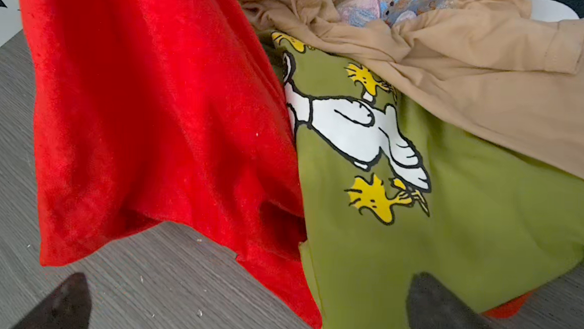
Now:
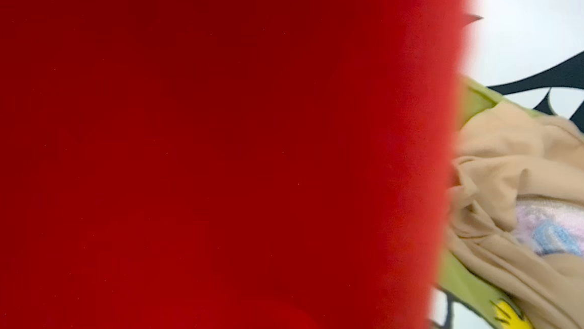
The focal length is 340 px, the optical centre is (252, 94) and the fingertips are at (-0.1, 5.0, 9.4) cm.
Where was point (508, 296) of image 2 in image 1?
[351, 58]
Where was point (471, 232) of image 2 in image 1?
[321, 32]
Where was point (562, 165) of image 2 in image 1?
out of view
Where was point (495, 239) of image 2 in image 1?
[334, 29]
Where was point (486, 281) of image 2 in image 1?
[338, 55]
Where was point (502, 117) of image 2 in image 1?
out of view
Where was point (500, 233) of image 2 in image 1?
[334, 24]
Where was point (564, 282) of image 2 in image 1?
[372, 33]
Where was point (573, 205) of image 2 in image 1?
out of view
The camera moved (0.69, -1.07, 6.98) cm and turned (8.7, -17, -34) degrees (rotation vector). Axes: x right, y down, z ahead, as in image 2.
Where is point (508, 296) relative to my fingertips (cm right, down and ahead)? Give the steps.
In image 1: (351, 58)
Lens distortion: small, but non-square pixels can throw off triangulation
Depth ≈ 19.3 cm
Right of the camera ≈ 14.6 cm
Down from the camera ≈ 10.8 cm
From the fingertips = (right, down, depth) - fingertips = (14.6, 10.8, 19.3) - (-0.1, 5.0, 9.4) = (14.7, 5.8, 9.9) cm
Between the fingers? no
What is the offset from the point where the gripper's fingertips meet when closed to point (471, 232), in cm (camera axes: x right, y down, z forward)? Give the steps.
In image 1: (321, 32)
Lens distortion: small, but non-square pixels can throw off triangulation
Depth ≈ 21.3 cm
Right of the camera ≈ 13.8 cm
Down from the camera ≈ 8.1 cm
From the fingertips = (right, down, depth) - fingertips = (13.8, 8.1, 21.3) - (-0.1, 5.0, 9.4) = (13.9, 3.1, 11.9) cm
Between the fingers? no
